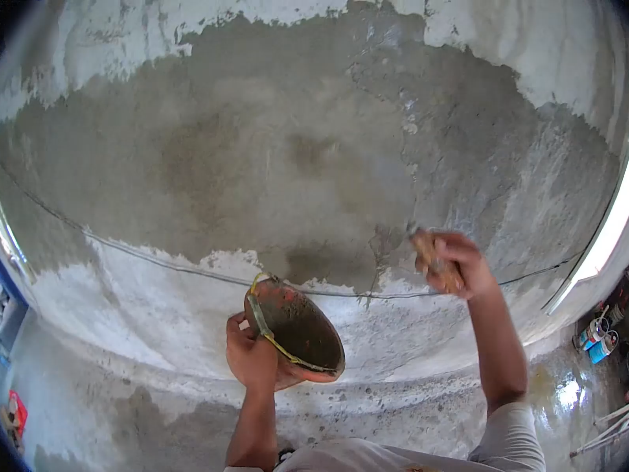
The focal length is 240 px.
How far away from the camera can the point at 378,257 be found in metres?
0.659

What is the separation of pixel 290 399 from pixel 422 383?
90.7 centimetres

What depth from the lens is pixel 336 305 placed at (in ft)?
2.603

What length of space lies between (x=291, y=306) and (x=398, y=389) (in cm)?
123.8

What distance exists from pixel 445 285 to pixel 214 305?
77.0cm

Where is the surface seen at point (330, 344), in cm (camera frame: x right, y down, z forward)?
(4.1, 29.1, 60.7)

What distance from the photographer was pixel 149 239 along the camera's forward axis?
625mm

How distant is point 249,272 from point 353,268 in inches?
11.96

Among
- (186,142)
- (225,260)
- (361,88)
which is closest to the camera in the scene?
(361,88)

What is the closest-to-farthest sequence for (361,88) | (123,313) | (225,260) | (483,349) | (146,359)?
1. (483,349)
2. (361,88)
3. (225,260)
4. (123,313)
5. (146,359)

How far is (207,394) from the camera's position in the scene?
4.177ft

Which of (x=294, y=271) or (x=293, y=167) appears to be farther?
(x=294, y=271)

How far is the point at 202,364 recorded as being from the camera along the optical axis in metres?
1.172

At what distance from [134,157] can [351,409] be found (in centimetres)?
166.6

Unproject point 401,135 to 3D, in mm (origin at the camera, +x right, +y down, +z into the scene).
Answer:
(181, -213, 457)

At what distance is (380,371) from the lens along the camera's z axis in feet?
4.037

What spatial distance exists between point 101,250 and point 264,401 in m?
0.794

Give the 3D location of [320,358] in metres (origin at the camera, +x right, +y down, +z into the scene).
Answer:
(0.015, 0.334, 0.601)

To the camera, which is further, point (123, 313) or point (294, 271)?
point (123, 313)

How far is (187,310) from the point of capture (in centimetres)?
83.2

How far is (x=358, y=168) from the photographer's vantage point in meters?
0.509

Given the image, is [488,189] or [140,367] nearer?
[488,189]

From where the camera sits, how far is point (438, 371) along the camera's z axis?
133.2 cm
